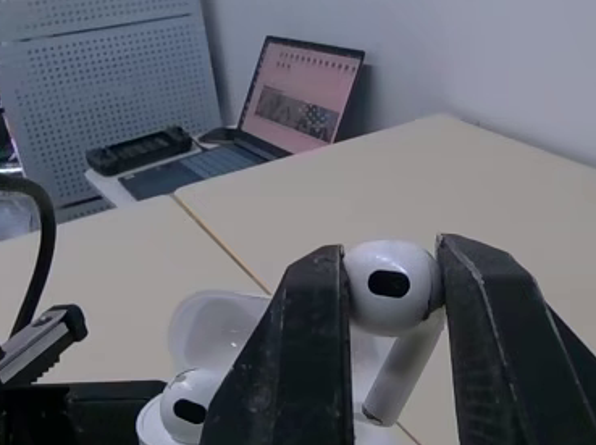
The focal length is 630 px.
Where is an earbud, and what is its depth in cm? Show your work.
Pixel: (188, 397)
Edges: (173, 438), (198, 370)
Size in pixels = sqrt((198 - 173)^2 + (438 - 370)^2) = 72 px
True size ≈ 1.3 cm
Distance = focal length * true size / size in pixels = 630 * 1.3 / 72 = 11.4 cm
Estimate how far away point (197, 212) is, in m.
0.690
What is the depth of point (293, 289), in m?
0.081
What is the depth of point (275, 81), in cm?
124.7
